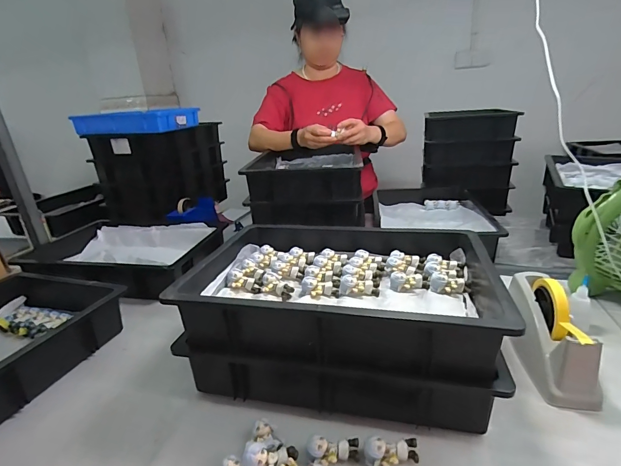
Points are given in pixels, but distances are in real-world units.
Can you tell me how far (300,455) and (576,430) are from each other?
351 millimetres

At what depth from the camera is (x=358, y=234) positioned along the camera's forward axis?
0.72 meters

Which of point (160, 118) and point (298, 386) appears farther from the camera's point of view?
point (160, 118)

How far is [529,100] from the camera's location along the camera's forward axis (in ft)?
6.81

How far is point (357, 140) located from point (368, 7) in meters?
1.36

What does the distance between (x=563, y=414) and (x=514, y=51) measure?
216.2 centimetres

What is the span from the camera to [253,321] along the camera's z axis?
482mm

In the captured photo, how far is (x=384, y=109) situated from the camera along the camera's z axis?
127.6cm

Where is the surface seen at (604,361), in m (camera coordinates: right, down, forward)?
(0.465, 0.202, 0.559)

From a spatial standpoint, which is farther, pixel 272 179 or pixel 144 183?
pixel 144 183

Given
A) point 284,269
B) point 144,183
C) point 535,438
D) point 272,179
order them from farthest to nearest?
point 144,183
point 272,179
point 284,269
point 535,438

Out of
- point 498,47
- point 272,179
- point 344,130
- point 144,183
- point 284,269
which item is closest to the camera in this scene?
point 284,269

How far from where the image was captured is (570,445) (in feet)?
1.42

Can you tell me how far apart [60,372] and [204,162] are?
98.7cm

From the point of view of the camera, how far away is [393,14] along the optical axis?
2030mm

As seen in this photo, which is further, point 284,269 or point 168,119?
point 168,119

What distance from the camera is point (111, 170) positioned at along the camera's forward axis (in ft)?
3.98

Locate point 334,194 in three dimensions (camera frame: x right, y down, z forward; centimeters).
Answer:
(6.1, -9.6, 89.2)

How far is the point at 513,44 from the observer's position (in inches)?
78.83

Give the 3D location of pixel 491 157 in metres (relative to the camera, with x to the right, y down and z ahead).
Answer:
(0.617, -0.258, 1.209)

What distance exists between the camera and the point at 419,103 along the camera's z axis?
227.3cm

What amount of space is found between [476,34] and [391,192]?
1.41 meters

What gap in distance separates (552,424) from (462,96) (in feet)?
7.10
